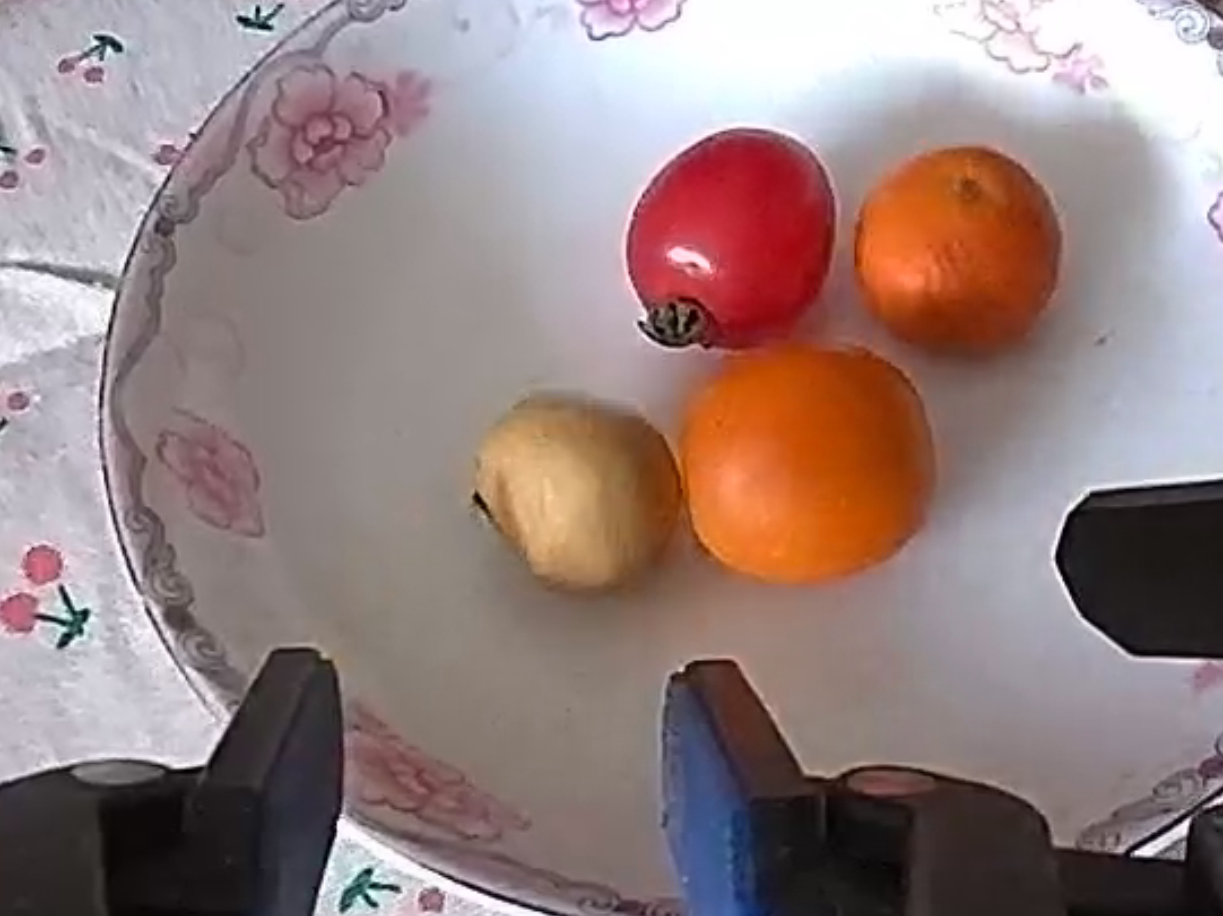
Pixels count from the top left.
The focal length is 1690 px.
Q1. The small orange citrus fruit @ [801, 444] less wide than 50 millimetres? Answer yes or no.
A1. Yes

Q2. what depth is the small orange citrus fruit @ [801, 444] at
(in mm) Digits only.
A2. 208

